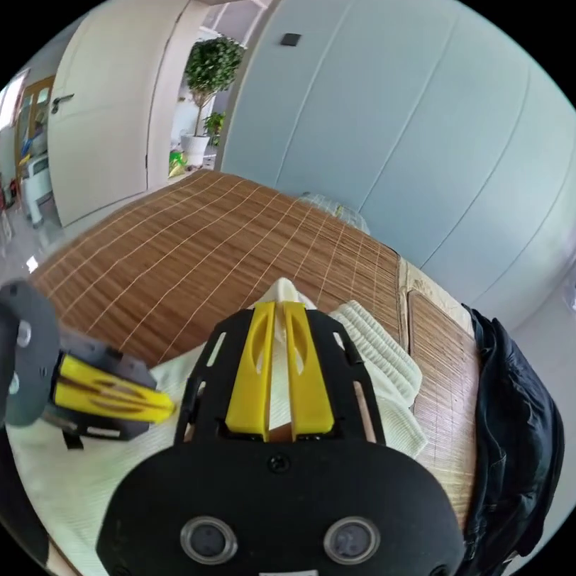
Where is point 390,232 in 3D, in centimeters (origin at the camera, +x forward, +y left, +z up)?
(120.4, -67.9, 38.6)

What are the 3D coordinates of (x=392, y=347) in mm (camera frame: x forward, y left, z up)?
(274, -164, -89)

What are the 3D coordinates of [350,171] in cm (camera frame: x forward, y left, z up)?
(107.6, -37.5, 72.0)

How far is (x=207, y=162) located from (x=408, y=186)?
2819mm

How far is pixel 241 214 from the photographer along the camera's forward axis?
0.538 m

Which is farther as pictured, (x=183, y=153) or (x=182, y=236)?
(x=183, y=153)

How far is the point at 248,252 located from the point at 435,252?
132.9 centimetres

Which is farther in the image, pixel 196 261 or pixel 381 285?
pixel 381 285

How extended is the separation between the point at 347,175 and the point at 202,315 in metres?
1.198

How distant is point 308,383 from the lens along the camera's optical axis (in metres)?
0.069

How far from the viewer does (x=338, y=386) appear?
0.067 metres

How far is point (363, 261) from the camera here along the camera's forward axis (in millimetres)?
565

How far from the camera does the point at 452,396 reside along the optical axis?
1.100 ft

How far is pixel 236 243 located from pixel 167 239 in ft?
0.519

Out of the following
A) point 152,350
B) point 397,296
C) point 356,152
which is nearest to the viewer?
point 152,350

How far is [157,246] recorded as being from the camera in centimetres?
36.5

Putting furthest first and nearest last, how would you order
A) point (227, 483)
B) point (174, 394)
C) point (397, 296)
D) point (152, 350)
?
point (397, 296)
point (152, 350)
point (174, 394)
point (227, 483)

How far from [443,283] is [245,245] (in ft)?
4.914

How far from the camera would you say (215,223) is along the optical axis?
18.82 inches

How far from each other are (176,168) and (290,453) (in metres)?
2.785

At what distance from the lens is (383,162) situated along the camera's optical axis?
97.1cm

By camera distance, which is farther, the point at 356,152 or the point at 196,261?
the point at 356,152

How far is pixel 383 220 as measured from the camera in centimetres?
118.0
